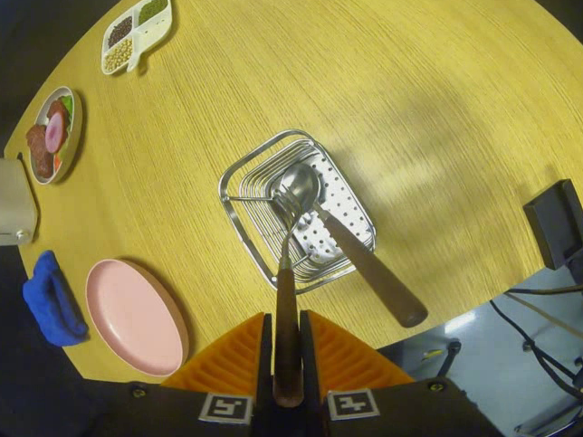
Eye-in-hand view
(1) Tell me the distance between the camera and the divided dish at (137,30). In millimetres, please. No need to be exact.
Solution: 346 mm
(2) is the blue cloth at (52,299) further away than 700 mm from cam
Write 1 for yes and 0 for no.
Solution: 0
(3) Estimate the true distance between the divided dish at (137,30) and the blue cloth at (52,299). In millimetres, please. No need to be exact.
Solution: 554 mm
